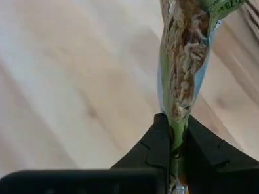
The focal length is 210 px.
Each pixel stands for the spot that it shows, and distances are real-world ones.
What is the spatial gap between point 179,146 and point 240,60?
4.92 inches

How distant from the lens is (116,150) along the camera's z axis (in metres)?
0.20

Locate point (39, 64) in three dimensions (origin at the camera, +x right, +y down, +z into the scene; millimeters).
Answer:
(-85, -31, 216)

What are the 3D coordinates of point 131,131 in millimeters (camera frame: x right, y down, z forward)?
(3, 31, 199)

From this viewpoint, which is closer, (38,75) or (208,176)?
(208,176)

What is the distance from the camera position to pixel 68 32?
20.7 cm

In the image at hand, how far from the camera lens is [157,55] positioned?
7.44 inches

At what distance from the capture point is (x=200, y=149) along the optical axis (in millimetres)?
68

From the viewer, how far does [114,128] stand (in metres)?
0.20

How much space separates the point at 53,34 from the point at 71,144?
0.10 metres

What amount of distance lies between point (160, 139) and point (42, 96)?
170 mm

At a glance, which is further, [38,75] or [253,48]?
[38,75]

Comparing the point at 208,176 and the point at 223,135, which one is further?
the point at 223,135

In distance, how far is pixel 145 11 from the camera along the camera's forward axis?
0.19 meters

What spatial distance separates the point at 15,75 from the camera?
0.731 feet

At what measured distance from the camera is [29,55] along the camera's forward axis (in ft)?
0.72

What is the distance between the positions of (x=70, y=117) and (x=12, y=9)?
0.392 ft

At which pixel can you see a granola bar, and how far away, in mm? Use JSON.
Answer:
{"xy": [181, 58], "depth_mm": 80}
